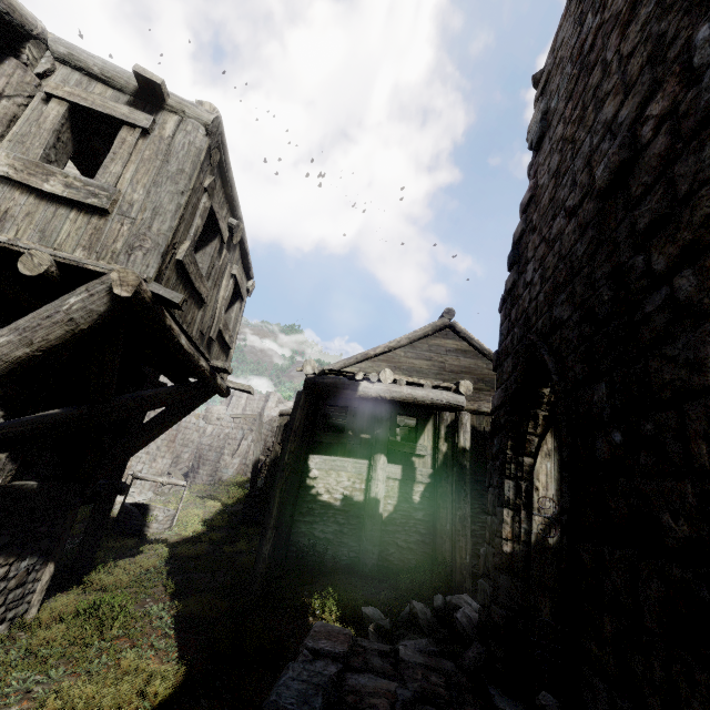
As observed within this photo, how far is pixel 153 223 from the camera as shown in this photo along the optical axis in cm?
415

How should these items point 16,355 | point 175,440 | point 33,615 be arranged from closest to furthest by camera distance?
point 16,355
point 33,615
point 175,440

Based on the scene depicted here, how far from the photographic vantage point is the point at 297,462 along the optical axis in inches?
428

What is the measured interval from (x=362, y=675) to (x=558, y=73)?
28.4ft

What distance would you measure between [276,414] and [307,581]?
85.0 feet

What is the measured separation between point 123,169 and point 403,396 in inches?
304

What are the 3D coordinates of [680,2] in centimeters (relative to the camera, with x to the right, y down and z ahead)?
(242, -261, 263)

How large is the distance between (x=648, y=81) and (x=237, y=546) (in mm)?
13596

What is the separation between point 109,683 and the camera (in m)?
4.65

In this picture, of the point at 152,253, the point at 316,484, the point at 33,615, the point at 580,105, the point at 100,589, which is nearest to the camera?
the point at 152,253

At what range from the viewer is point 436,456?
11352mm

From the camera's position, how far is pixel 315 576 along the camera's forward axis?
930 centimetres

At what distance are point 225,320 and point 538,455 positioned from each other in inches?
239

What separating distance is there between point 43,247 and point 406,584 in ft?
32.4

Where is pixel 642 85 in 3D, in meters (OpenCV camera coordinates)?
(2.42, -2.26, 2.98)

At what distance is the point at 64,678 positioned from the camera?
16.5 feet

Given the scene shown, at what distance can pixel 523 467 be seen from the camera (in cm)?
486

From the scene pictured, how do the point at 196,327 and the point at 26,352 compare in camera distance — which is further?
the point at 196,327

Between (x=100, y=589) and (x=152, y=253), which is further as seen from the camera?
(x=100, y=589)

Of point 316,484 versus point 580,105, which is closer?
point 580,105

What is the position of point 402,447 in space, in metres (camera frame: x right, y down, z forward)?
(1.52, 2.98, 11.42)

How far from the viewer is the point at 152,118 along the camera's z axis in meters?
4.60

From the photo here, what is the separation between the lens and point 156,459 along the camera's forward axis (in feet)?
68.4
